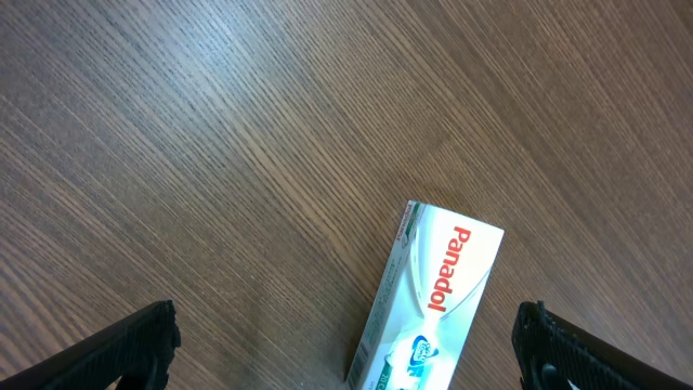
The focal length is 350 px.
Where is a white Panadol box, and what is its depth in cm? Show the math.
Position in the image: (446, 243)
Edge pixels: (378, 291), (470, 324)
Size in the image = sqrt((470 - 378)^2 + (324 - 291)^2) = 98 px
Physical size: about 5.5 cm
Depth = focal length * physical size / size in the image = 350 * 5.5 / 98 = 19.6 cm
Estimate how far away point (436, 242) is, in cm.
18.9
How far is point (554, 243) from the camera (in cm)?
23.0
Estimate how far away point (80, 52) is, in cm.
17.2
